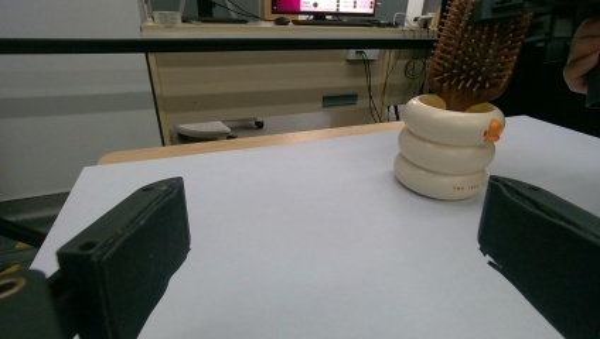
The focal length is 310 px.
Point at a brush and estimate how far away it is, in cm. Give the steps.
Pixel: (477, 45)
Endpoints: (434, 45), (513, 68)
Size in the image = √((513 − 434)² + (68 − 45)²) = 82 px
Real size ≈ 8.1 cm
Distance from the camera = focal length × real size ÷ size in the image = 310 × 8.1 ÷ 82 = 30.6 cm
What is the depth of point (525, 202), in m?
0.078
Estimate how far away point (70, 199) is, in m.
0.319
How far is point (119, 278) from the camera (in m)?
0.060
